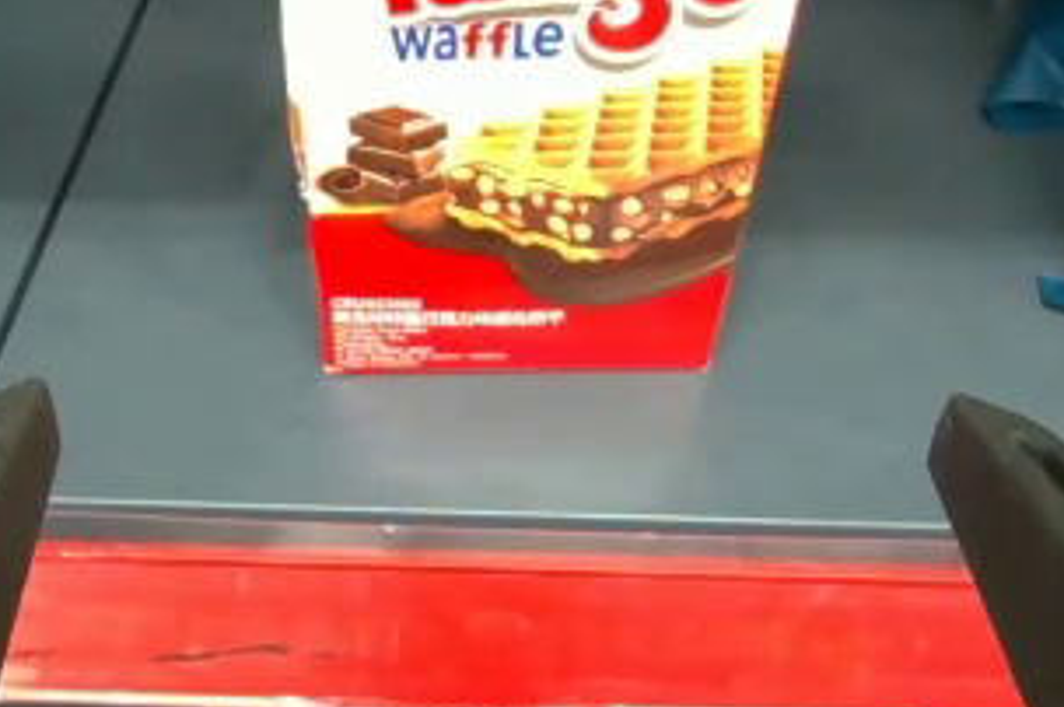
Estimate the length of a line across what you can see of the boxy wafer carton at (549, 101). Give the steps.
Actual size ≈ 9.8 cm
Edges: (288, 101), (775, 101)
Apparent size = 775 − 288 = 487 px
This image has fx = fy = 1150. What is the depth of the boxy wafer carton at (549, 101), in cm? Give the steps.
Distance = focal length × actual size ÷ apparent size = 1150 × 9.8 ÷ 487 = 23.1 cm
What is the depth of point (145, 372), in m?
0.285
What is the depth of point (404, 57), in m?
0.226
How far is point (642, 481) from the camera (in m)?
0.259
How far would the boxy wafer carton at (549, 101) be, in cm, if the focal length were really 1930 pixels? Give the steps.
Distance = focal length × actual size ÷ apparent size = 1930 × 9.8 ÷ 487 = 38.8 cm
